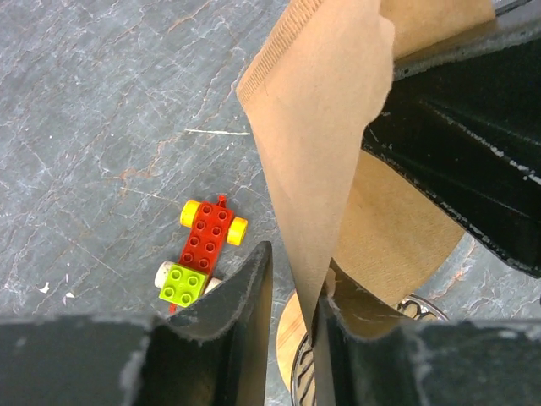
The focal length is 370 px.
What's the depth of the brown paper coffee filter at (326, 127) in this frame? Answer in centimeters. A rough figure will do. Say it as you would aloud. Nine centimetres.
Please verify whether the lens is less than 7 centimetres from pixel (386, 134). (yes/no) No.
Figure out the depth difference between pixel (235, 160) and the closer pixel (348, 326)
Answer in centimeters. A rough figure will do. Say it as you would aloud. Thirty-two centimetres.
